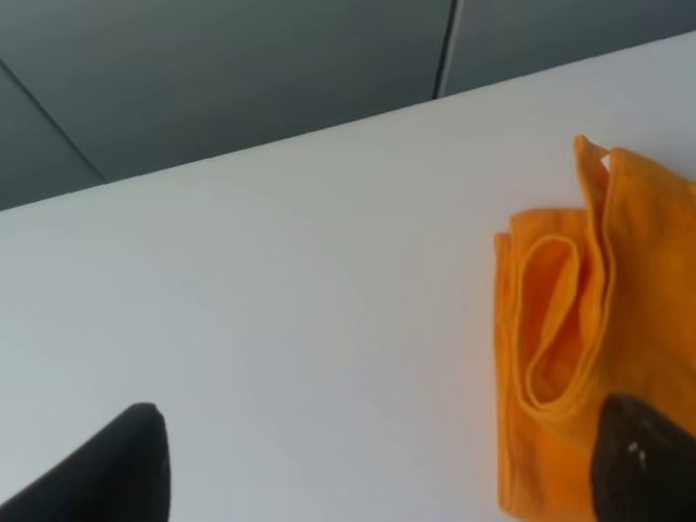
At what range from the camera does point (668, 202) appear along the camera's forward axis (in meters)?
0.425

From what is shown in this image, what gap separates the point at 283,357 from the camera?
18.19 inches

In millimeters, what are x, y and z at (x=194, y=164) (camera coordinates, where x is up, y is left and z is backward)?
(73, 117, -508)

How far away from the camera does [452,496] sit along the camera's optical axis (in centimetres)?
43.5

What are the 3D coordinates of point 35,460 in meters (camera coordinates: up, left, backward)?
(-0.133, 0.207, -0.442)

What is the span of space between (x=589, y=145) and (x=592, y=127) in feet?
0.257

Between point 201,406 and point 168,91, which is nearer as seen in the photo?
point 201,406

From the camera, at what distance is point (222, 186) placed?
1.645 feet

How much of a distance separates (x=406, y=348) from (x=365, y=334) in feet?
0.098

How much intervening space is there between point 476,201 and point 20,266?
338 millimetres

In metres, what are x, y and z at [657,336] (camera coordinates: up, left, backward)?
(-0.046, -0.186, -0.400)

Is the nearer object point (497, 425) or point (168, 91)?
point (497, 425)

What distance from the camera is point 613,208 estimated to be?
419 millimetres

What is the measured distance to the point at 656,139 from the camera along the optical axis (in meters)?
0.510

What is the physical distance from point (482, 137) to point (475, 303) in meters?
0.133

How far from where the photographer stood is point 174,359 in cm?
46.2

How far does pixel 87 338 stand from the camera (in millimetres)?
467

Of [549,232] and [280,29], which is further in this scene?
[280,29]

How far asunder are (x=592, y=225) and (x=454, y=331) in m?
0.119

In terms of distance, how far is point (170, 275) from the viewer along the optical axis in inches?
18.90

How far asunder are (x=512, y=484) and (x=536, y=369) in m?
0.085
